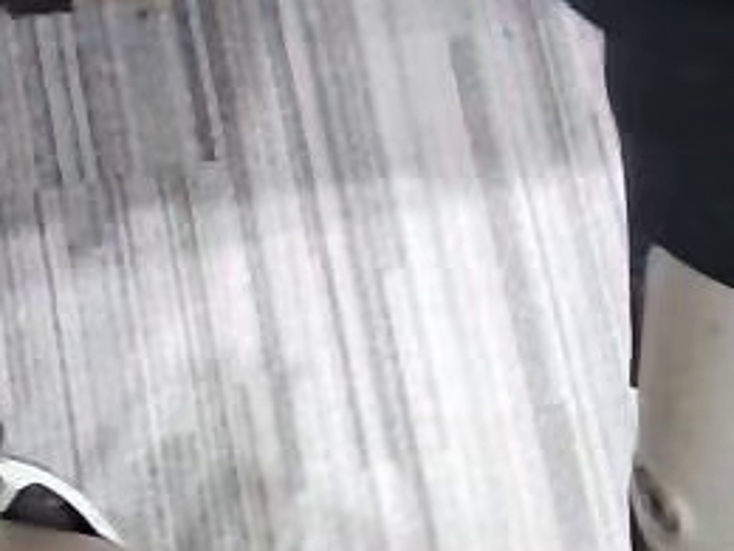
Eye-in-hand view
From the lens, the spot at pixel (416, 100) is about 0.735 m away.
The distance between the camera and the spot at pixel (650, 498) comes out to 0.108 m.
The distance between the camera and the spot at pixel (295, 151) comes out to 0.702 m.
